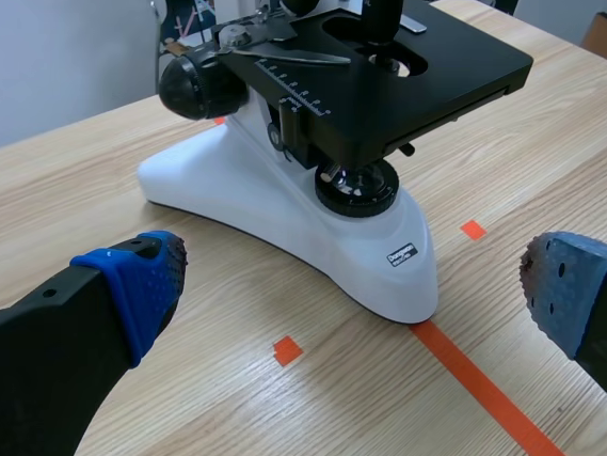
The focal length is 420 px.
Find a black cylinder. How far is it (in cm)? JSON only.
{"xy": [382, 27], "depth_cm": 24.7}
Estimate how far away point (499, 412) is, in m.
0.300
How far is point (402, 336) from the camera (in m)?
0.335
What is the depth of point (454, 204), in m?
0.429
